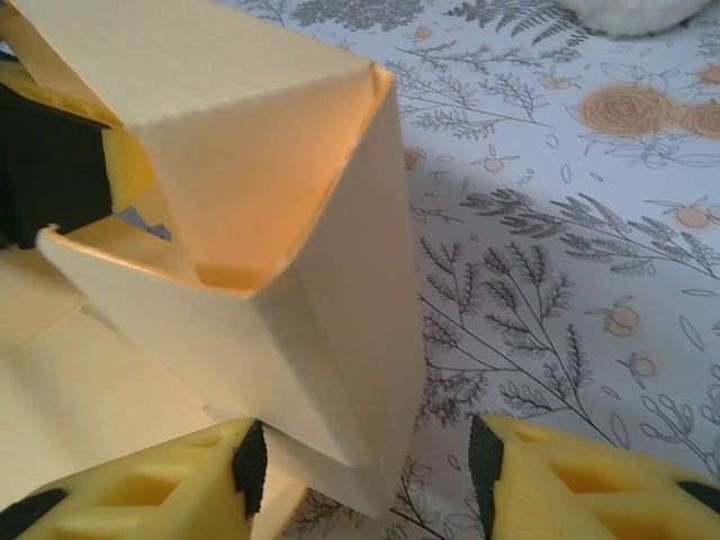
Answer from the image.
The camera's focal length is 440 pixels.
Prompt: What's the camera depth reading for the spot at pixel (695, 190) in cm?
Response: Approx. 19.3 centimetres.

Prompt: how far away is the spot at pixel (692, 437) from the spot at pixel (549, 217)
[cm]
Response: Approx. 10.1 centimetres.

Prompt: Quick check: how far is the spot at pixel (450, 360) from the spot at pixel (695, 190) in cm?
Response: Approx. 13.6 centimetres.

